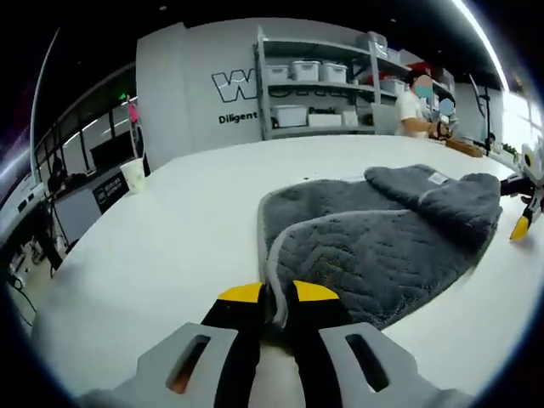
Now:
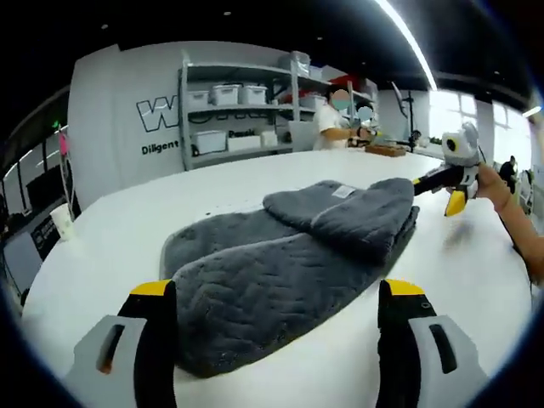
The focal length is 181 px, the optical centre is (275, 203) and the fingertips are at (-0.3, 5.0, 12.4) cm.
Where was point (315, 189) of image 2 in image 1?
[412, 171]
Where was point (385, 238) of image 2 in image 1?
[484, 226]
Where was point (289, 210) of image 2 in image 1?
[393, 185]
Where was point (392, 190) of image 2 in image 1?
[484, 184]
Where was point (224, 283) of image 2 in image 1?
[344, 247]
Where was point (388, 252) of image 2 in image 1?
[485, 240]
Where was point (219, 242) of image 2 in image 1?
[331, 205]
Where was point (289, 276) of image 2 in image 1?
[403, 249]
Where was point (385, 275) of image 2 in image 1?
[477, 264]
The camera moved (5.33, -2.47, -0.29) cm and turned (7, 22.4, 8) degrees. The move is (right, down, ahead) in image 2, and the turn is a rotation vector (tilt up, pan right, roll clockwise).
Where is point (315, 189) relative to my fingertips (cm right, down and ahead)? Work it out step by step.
Same point in image 1: (412, 171)
Lens distortion: too large to triangulate
Depth by eye ≈ 36.4 cm
Right of the camera ≈ 8.2 cm
Down from the camera ≈ -2.8 cm
Offset = (right, down, depth) − fingertips = (8.2, -2.8, 36.4) − (-0.3, 5.0, 12.4) = (8.5, -7.8, 24.0) cm
Between the fingers? no
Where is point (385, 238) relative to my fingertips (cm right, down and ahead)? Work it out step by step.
Same point in image 1: (484, 226)
Lens distortion: too large to triangulate
Depth by eye ≈ 15.7 cm
Right of the camera ≈ 11.2 cm
Down from the camera ≈ 3.5 cm
Offset = (right, down, depth) − fingertips = (11.2, 3.5, 15.7) − (-0.3, 5.0, 12.4) = (11.5, -1.5, 3.3) cm
Between the fingers? no
